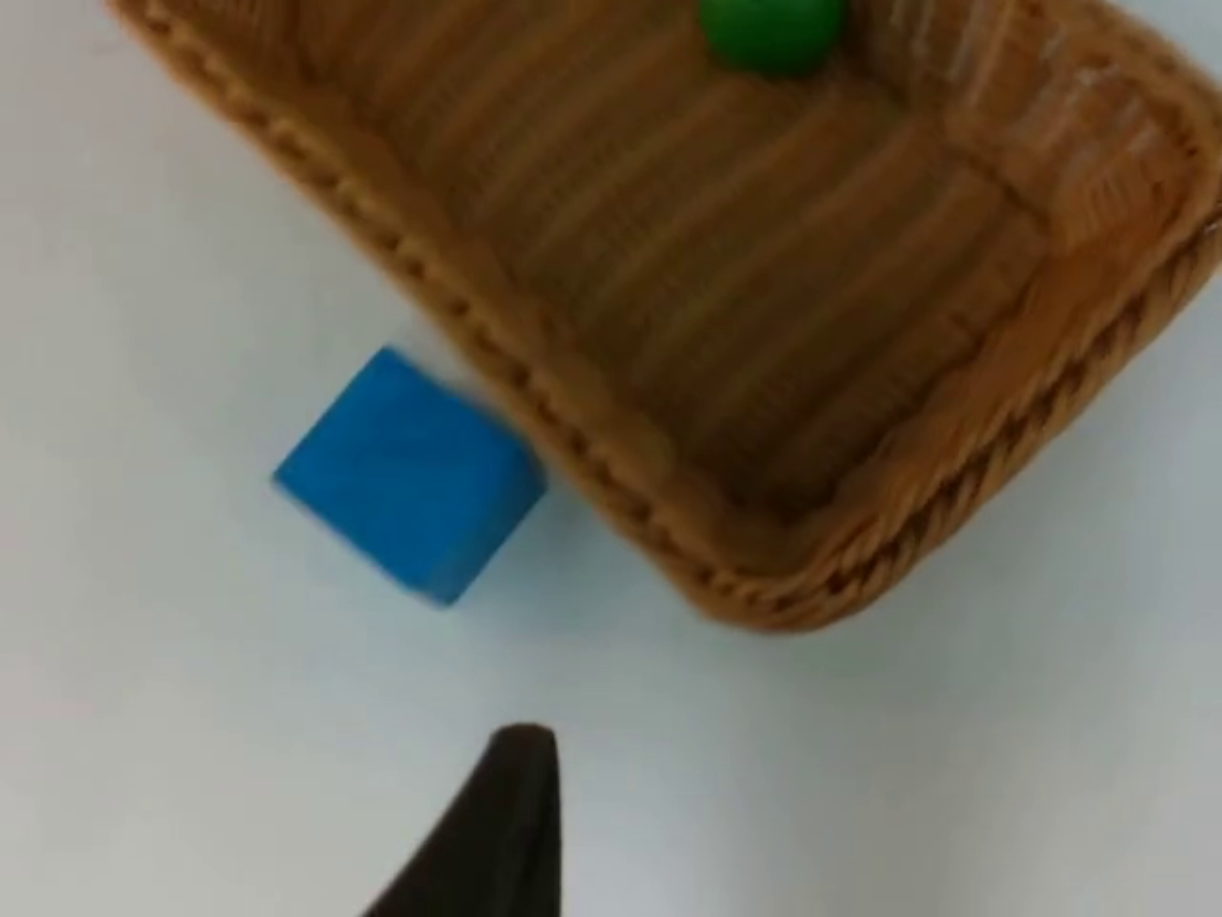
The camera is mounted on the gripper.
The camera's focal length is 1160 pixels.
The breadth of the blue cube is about 2.4 in.
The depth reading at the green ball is 13.2 in.
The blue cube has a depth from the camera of 12.0 in.
